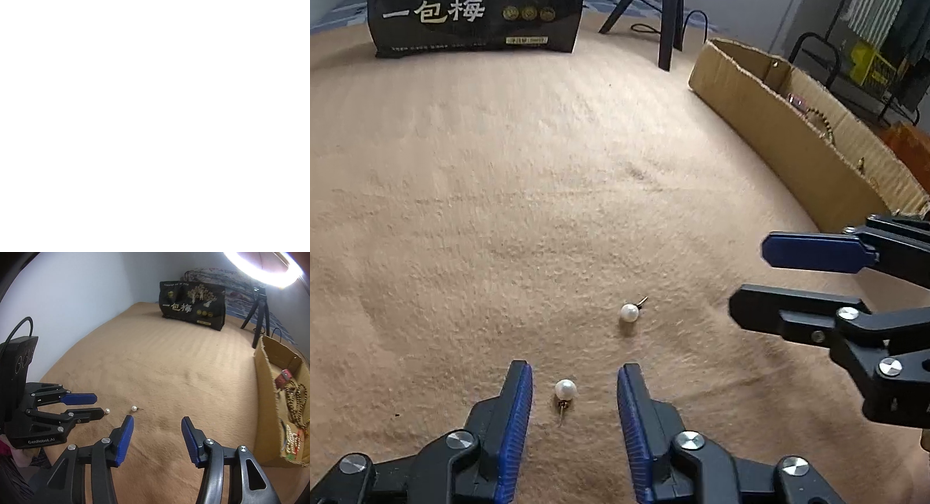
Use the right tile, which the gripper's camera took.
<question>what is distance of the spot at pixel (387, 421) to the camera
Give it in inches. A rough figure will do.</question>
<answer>4 inches</answer>
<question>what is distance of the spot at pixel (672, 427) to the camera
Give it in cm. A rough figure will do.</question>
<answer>8 centimeters</answer>
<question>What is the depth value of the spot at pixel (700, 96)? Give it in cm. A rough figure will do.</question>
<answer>36 centimeters</answer>
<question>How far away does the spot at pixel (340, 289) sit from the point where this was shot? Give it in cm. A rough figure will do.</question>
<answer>13 centimeters</answer>
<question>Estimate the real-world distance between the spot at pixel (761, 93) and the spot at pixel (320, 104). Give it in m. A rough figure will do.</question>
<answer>0.39 meters</answer>
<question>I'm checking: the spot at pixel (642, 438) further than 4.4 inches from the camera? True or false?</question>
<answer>false</answer>
